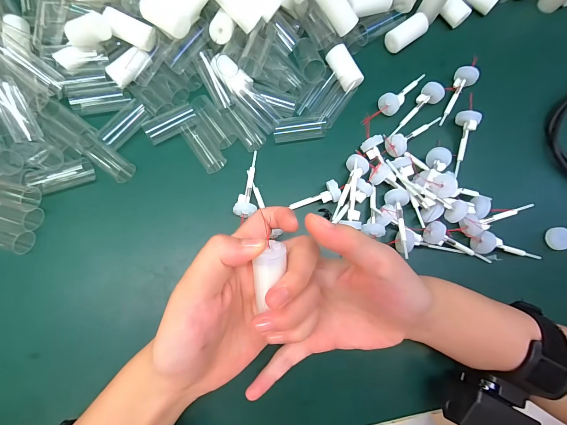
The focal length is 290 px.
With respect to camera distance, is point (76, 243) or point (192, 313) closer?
point (192, 313)

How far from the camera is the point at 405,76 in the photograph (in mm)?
307

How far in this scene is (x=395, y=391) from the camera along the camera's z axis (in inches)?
9.90

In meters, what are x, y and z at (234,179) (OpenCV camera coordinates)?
(-0.047, -0.031, 0.277)

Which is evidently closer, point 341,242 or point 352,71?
point 341,242

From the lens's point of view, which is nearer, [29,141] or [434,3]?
[29,141]

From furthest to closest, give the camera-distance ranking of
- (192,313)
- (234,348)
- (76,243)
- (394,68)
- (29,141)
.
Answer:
(394,68) → (76,243) → (29,141) → (234,348) → (192,313)

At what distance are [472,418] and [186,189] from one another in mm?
298

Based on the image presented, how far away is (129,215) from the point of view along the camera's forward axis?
27.9cm

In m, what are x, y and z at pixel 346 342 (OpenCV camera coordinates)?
(0.045, 0.094, 0.207)

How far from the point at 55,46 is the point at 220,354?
12.53 inches

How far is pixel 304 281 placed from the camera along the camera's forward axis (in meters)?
0.162

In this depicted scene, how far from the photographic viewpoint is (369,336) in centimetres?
20.4

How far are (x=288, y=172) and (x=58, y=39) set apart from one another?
0.253 m

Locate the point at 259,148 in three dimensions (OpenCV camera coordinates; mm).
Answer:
(-24, -61, 277)

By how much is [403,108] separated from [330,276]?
8.00 inches

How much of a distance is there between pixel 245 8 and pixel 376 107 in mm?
151

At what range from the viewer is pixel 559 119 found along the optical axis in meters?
0.298

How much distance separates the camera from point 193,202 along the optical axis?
287 mm

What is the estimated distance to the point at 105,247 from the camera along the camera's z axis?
11.01 inches

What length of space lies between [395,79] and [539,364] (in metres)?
0.270

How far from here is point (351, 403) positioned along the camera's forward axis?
9.79 inches

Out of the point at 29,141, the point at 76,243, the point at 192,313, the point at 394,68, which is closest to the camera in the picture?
the point at 192,313
